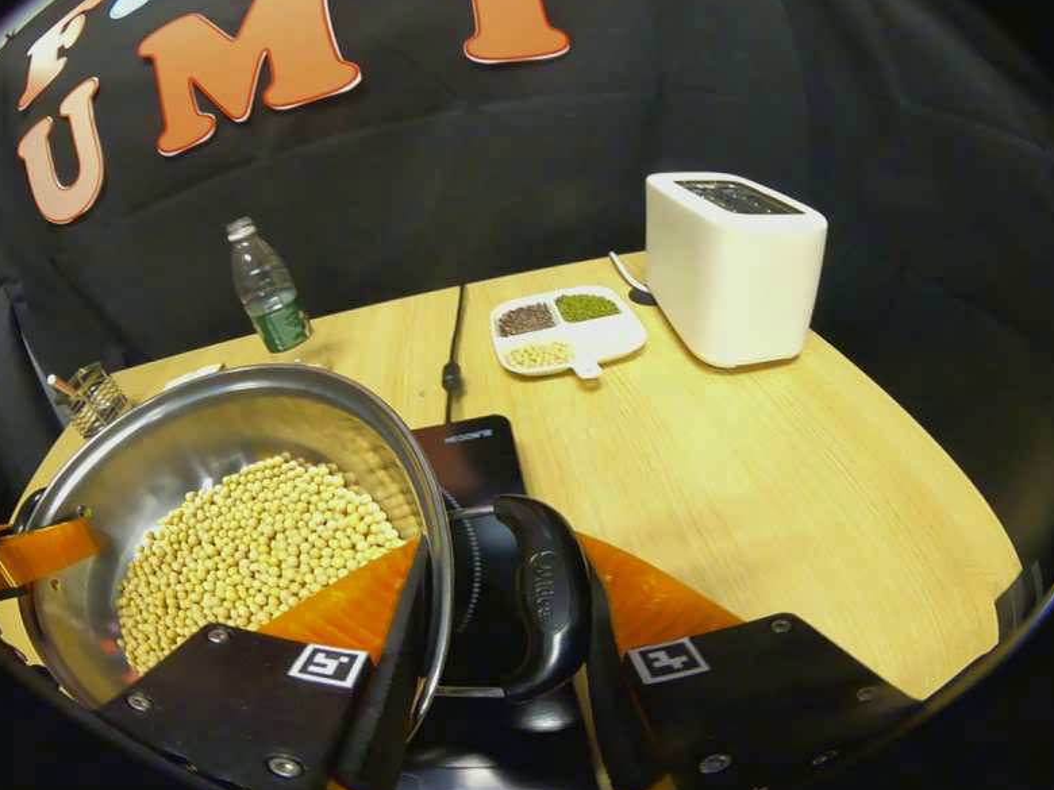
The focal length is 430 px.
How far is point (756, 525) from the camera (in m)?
0.225
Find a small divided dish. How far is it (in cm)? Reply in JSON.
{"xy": [606, 336], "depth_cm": 42.7}
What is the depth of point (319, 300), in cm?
71.2
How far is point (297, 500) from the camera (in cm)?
21.0
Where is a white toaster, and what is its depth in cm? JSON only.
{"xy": [733, 235], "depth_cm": 27.3}
